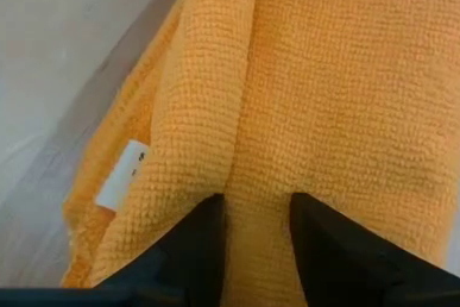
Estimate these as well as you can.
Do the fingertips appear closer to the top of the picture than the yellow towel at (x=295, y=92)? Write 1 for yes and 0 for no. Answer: 0
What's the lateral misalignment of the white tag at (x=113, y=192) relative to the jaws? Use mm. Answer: Left by 37 millimeters
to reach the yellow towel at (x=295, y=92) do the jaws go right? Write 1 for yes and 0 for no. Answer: 1
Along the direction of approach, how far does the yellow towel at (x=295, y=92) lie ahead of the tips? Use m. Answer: 0.010 meters
